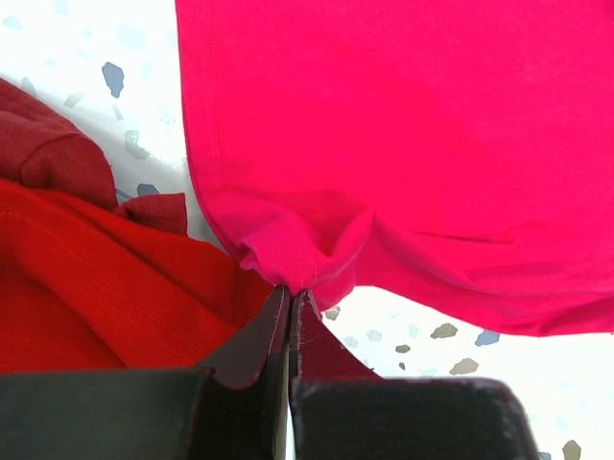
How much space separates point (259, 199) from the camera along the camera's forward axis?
9.34 inches

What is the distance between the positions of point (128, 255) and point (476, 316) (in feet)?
0.726

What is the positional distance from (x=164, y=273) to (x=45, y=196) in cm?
5.3

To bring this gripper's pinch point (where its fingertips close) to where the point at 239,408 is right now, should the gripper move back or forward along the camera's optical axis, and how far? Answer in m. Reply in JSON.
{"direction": "back", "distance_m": 0.103}

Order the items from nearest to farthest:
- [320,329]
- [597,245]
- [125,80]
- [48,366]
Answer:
[320,329], [48,366], [125,80], [597,245]

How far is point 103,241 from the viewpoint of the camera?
14.4 cm

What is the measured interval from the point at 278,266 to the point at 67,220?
83 millimetres

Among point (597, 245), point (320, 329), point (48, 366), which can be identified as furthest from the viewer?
point (597, 245)

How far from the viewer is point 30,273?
0.157 metres

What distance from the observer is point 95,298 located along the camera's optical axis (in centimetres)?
14.9

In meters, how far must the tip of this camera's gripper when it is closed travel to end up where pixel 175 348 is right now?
0.053

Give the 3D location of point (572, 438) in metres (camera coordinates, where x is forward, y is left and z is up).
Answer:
(0.273, -0.191, -0.152)

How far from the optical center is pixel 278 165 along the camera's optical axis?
0.238 metres

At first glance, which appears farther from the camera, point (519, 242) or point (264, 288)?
point (519, 242)

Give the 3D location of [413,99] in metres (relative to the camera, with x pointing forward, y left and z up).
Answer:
(0.236, -0.063, 0.085)

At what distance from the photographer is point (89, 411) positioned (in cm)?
3.1

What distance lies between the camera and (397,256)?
0.793 feet

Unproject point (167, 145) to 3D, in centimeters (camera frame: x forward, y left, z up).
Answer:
(23.5, 9.2, 5.6)

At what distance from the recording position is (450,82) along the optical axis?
0.776 feet

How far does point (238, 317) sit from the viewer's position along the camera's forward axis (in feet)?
0.562

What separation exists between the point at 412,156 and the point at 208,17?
15.3 cm

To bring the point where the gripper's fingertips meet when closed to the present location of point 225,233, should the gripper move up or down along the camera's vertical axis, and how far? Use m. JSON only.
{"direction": "up", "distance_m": 0.024}

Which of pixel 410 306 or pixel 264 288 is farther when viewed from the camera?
pixel 410 306

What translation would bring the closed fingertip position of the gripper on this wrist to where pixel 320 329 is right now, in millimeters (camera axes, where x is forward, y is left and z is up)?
(-50, -10, -1)

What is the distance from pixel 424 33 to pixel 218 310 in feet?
0.677

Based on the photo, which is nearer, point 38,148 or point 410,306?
point 38,148

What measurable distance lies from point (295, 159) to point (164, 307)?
12.7cm
